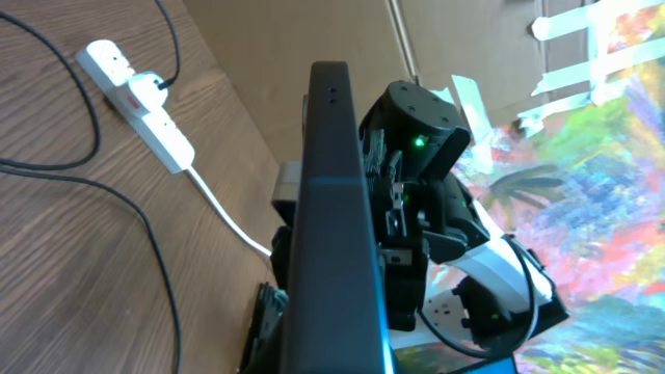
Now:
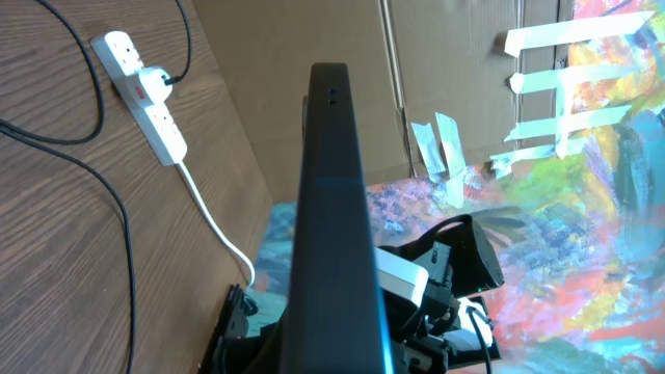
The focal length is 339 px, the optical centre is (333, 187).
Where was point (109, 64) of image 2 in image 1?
[98, 77]
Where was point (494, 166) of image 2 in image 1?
[522, 124]
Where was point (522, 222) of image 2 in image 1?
[559, 180]
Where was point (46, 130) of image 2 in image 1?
[40, 157]
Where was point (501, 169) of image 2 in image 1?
[531, 127]
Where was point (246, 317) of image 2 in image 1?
[279, 314]
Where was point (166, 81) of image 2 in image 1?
[160, 85]
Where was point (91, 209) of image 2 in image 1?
[103, 230]
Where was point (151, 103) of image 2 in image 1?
[146, 111]
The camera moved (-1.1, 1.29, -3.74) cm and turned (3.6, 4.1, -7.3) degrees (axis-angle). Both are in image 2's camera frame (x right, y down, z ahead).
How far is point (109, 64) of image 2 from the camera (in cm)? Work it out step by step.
Match in image 1: (98, 77)
Lens distortion: small
With the camera's turn undone = (98, 77) rotated by (-3.6, -4.1, 7.3) degrees = (81, 64)
Parallax in x = 81 - 109 = -28 px
Pixels from centre = 81 - 333 = -252 px
Depth = (focal length * move right - pixels from centre * move ahead) / parallax = (339 * (-1.1) - (-252) * (-3.74)) / (-28) = (-372.9 - 942.48) / (-28) = -1315.38 / (-28) = 47.0 cm
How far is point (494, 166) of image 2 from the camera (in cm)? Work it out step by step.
Match in image 1: (522, 124)
Lens distortion: small
With the camera's turn undone = (522, 124) rotated by (-3.6, -4.1, 7.3) degrees = (495, 170)
Parallax in y = 170 - 166 = 4 px, too small to triangulate
Estimated depth ~ 101.4 cm
